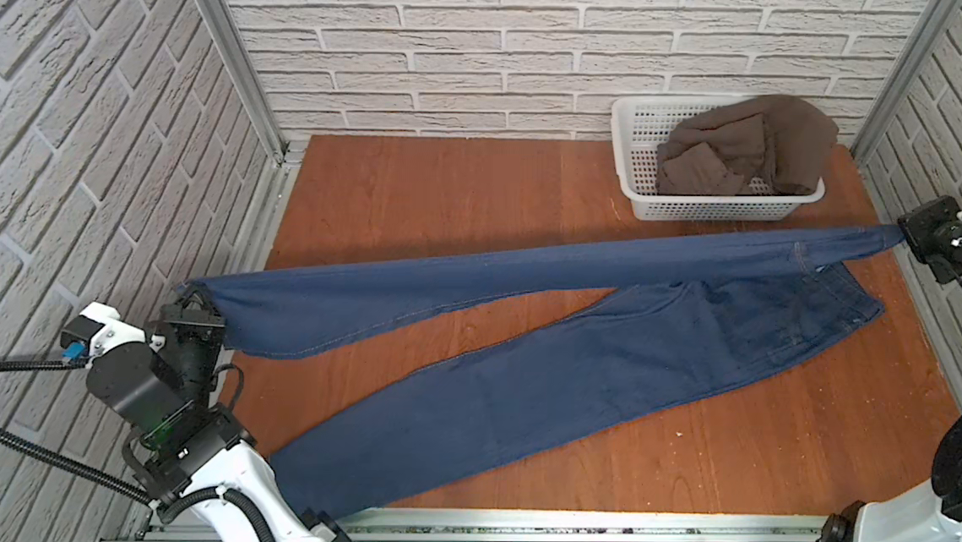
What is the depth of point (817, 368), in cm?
94.7
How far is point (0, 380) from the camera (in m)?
0.621
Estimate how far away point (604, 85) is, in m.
1.177
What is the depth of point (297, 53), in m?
1.115
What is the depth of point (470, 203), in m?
1.150
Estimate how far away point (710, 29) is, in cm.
108.7
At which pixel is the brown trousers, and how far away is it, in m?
(770, 145), 1.139 m
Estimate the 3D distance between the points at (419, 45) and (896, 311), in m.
0.943
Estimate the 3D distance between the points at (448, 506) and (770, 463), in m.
0.450
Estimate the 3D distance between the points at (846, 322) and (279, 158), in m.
1.098
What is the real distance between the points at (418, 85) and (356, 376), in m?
0.548
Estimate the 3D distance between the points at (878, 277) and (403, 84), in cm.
92.8
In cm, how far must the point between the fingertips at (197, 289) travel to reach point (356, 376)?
27.6
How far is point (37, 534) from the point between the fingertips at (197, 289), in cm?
30.2
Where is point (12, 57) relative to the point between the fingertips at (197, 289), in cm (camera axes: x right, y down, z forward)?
-12.0, -25.5, -12.5
